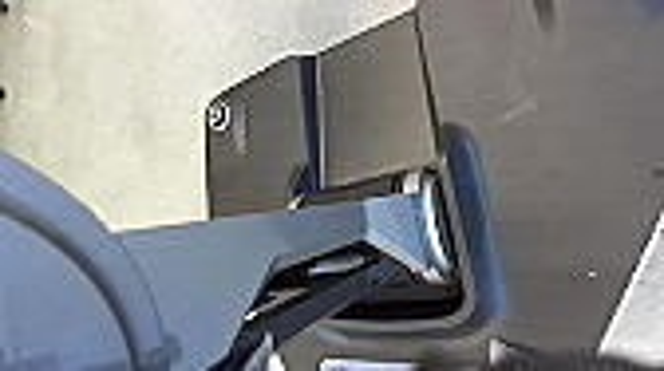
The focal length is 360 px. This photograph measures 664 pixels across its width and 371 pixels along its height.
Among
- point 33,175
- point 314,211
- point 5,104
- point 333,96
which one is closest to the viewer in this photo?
point 33,175

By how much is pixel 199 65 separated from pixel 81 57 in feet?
2.243

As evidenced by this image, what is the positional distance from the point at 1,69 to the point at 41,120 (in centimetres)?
49.3

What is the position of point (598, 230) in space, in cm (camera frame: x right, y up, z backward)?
(25.0, -4.2, -33.3)

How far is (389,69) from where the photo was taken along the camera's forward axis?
1.696ft

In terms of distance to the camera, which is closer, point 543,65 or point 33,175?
point 33,175

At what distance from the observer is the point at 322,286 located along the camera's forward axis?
0.248 metres

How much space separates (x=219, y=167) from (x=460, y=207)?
0.420m

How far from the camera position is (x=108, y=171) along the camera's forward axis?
4.275ft

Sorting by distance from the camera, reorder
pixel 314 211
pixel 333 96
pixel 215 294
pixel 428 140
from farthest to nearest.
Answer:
pixel 333 96 > pixel 428 140 > pixel 314 211 > pixel 215 294

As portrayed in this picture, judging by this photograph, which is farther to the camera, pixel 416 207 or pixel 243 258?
pixel 416 207

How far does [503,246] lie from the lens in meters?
0.367

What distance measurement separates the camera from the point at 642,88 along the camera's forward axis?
1.091ft

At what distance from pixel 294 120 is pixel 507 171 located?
310 millimetres

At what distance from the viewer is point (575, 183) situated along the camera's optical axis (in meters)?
0.348

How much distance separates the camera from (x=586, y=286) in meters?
0.331

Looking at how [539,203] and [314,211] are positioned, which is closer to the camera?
[314,211]

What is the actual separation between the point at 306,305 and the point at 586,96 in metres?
0.343

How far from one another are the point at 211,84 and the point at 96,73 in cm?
61.8

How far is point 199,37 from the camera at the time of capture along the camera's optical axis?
1048mm

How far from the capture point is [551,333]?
341 millimetres

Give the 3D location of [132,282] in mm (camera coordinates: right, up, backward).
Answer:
(-67, -33, -121)

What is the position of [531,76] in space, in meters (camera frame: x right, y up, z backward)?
(0.215, 0.118, -0.382)
